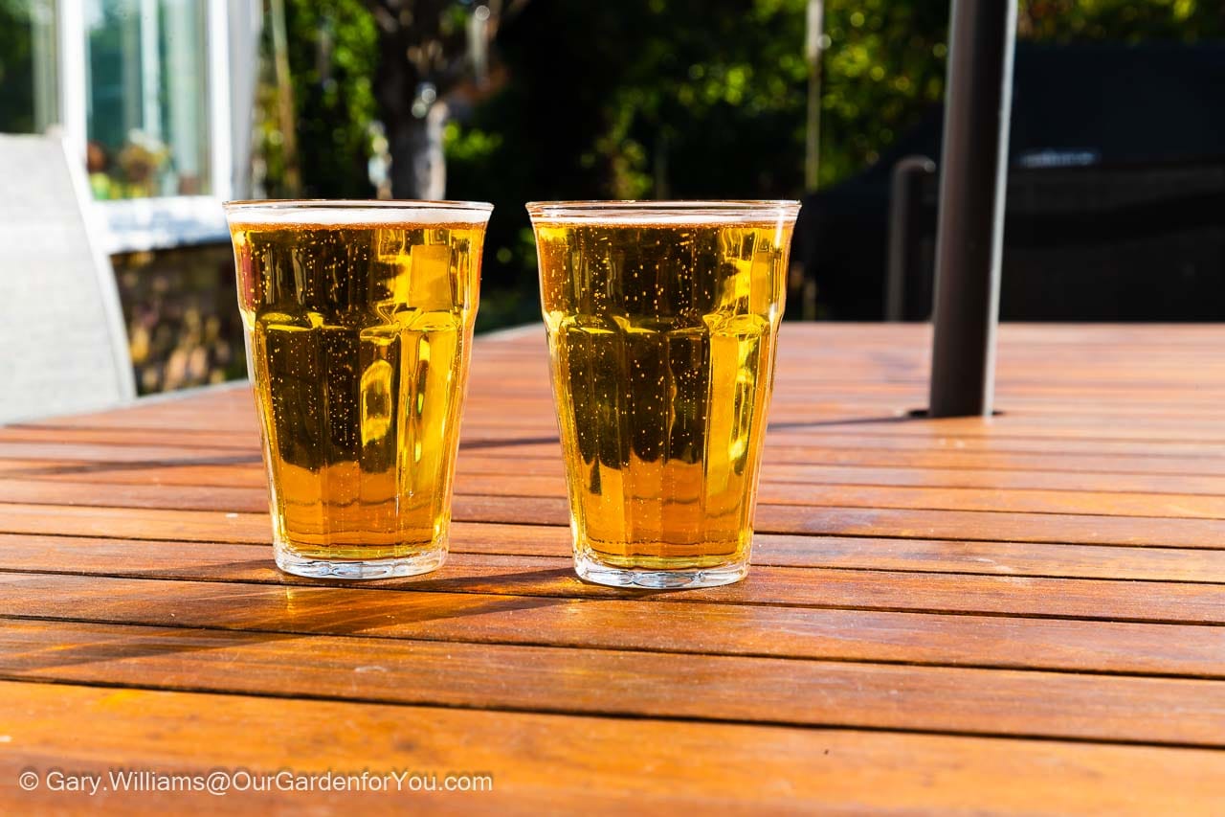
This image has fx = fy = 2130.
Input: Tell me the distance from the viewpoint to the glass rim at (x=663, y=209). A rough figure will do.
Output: 69 centimetres
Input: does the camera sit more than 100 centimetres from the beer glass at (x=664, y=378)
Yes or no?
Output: no
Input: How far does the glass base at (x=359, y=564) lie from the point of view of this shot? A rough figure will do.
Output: 71 centimetres
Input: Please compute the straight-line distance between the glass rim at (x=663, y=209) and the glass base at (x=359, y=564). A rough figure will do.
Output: 16 centimetres
